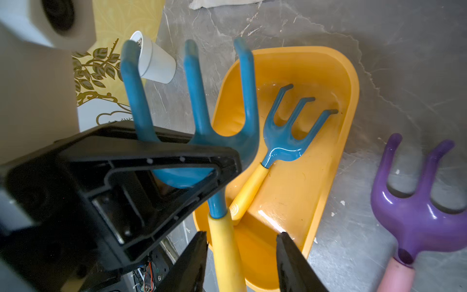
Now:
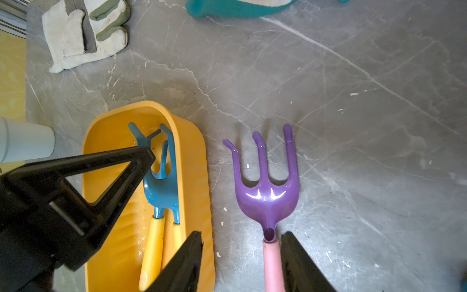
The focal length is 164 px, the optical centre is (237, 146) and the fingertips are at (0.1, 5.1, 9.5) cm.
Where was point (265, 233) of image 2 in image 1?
[400, 252]
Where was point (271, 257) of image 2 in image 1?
[402, 280]
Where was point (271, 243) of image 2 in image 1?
[408, 267]
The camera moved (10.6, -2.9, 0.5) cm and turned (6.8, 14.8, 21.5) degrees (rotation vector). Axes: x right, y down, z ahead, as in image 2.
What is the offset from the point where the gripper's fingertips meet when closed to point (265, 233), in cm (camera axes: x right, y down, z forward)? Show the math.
Same point in image 1: (400, 252)
Lens distortion: small
Without the rotation = (400, 252) rotated by (-6.8, -14.8, -21.5) degrees = (363, 203)
Disparity in x = 363 - 265 = 98 px
Pixels from centre = 363 - 237 = 126 px
Depth = (focal length · move right - pixels from centre · move ahead) / disparity = (164 · 10.6 - 126 · 0.5) / 98 = (1738.4 - 63) / 98 = 1675.4 / 98 = 17.1 cm
Right of the camera ≈ 2.8 cm
Down from the camera ≈ 8.4 cm
Offset = (right, down, depth) - fingertips = (2.8, 8.4, 17.1) - (0.1, 5.1, 9.5) = (2.7, 3.3, 7.6) cm
Is that point where the fingertips would close? no
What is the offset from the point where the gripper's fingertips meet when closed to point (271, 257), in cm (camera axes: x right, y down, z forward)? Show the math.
Same point in image 1: (402, 280)
Lens distortion: small
Without the rotation = (402, 280) rotated by (-6.8, -14.8, -21.5) degrees = (374, 225)
Disparity in x = 374 - 271 = 103 px
Pixels from centre = 374 - 237 = 137 px
Depth = (focal length · move right - pixels from centre · move ahead) / disparity = (164 · 10.6 - 137 · 0.5) / 103 = (1738.4 - 68.5) / 103 = 1669.9 / 103 = 16.2 cm
Right of the camera ≈ 3.3 cm
Down from the camera ≈ 10.2 cm
Offset = (right, down, depth) - fingertips = (3.3, 10.2, 16.2) - (0.1, 5.1, 9.5) = (3.2, 5.1, 6.7) cm
Is that point where the fingertips would close? no
